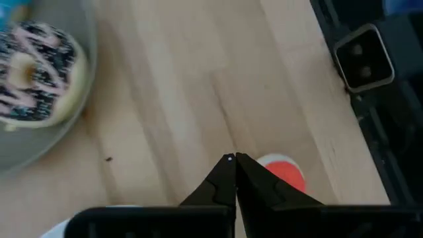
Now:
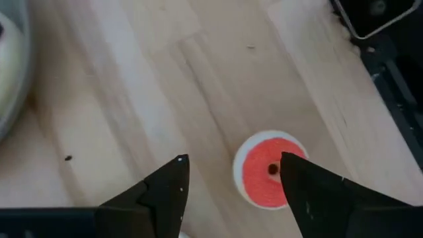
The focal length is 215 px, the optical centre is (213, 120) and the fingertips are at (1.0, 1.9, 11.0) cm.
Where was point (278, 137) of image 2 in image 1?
[284, 160]
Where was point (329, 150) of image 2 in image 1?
[320, 173]
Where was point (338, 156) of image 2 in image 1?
[327, 179]
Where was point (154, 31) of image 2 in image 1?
[190, 62]
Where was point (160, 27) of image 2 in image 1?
[195, 59]
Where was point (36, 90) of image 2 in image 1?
[90, 104]
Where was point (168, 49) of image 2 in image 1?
[199, 78]
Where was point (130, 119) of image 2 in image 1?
[163, 131]
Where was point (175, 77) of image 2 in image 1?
[203, 101]
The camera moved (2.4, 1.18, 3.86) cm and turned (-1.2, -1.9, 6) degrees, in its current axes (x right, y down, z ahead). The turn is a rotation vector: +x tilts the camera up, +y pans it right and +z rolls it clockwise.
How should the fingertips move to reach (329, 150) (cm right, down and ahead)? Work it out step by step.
In image 1: (320, 173)
Lens distortion: small
Corrected for the turn = (320, 173) rotated by (1.2, 1.9, -6) degrees = (333, 157)
Disparity in y = 157 - 150 = 7 px, too small to triangulate
Depth by eye ~ 15.3 cm
Right of the camera = (x - centre x) * depth / focal length = (329 - 213) * 15.3 / 215 = 8.3 cm
Down from the camera = (y - centre y) * depth / focal length = (150 - 120) * 15.3 / 215 = 2.1 cm
Offset = (right, down, depth) - fingertips = (8.3, 2.1, 15.3) - (1.0, 1.9, 11.0) = (7.3, 0.2, 4.3) cm
If I closed now, would that point be between the fingertips? no
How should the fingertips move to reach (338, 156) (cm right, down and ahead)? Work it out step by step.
In image 1: (327, 179)
Lens distortion: small
Corrected for the turn = (327, 179) rotated by (1.2, 1.9, -6) degrees = (341, 163)
Disparity in y = 163 - 156 = 7 px, too small to triangulate
Depth by eye ~ 15.3 cm
Right of the camera = (x - centre x) * depth / focal length = (338 - 213) * 15.3 / 215 = 8.9 cm
Down from the camera = (y - centre y) * depth / focal length = (156 - 120) * 15.3 / 215 = 2.6 cm
Offset = (right, down, depth) - fingertips = (8.9, 2.6, 15.3) - (1.0, 1.9, 11.0) = (7.9, 0.7, 4.3) cm
If I closed now, would that point be between the fingertips? no
